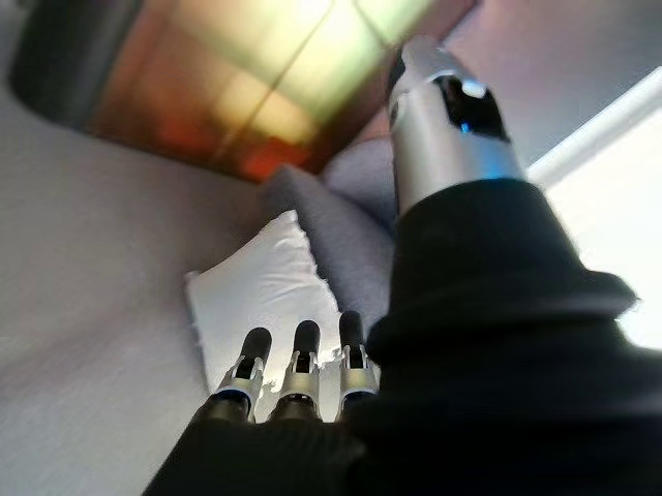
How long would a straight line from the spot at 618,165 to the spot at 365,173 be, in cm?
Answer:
164.3
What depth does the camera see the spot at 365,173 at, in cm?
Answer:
111.1
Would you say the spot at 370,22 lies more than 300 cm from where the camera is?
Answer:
No.
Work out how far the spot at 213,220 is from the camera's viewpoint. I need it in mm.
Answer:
1151
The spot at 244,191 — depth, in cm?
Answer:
143.7
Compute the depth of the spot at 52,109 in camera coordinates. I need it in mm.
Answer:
885
